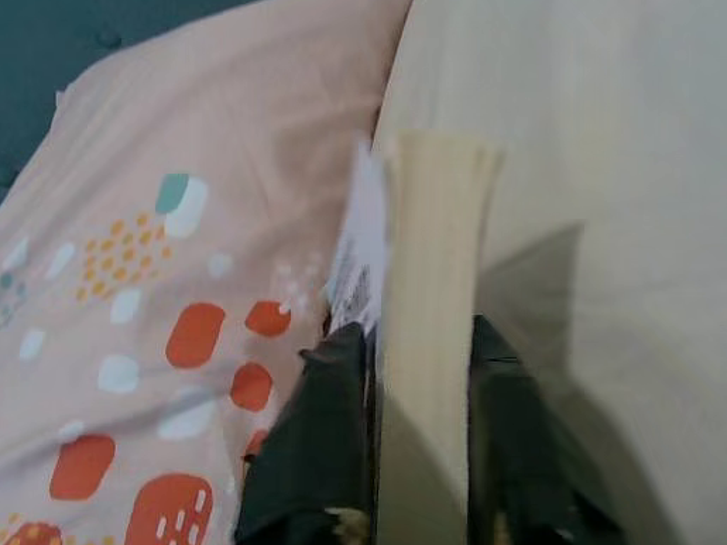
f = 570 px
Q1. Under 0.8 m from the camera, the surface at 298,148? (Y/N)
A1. Y

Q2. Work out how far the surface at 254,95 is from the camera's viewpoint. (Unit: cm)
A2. about 34.0 cm

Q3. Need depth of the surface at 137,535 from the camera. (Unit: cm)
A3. about 21.7 cm

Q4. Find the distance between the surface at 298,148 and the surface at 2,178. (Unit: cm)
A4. about 37.5 cm

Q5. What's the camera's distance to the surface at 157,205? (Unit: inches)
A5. about 11.3 in

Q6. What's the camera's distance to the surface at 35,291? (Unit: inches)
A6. about 11.0 in

